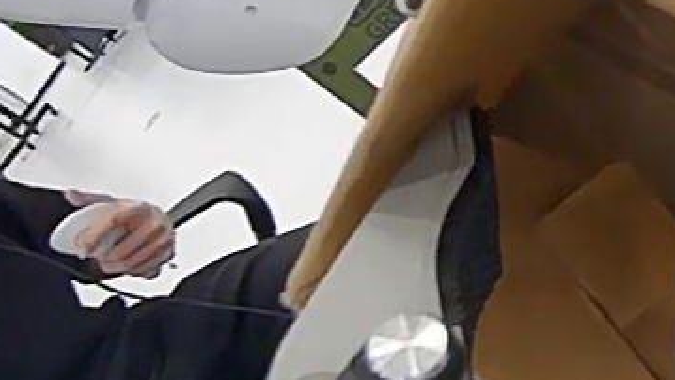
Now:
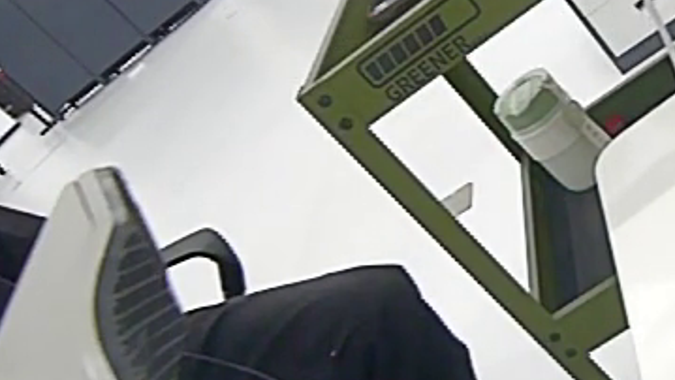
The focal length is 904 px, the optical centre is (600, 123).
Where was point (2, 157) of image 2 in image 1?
[52, 97]
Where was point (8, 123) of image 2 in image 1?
[52, 63]
